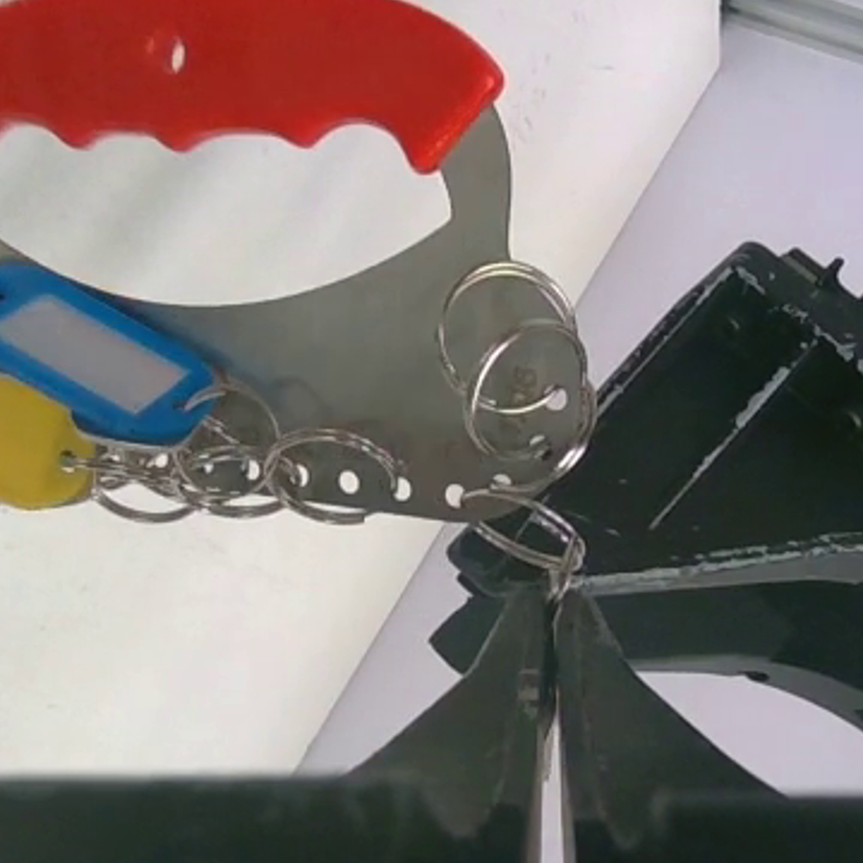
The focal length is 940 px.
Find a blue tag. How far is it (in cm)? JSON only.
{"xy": [20, 317], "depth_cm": 14.2}
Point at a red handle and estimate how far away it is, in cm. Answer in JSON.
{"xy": [180, 53], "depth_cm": 13.4}
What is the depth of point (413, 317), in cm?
14.9
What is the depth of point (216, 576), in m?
0.51
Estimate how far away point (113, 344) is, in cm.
14.5
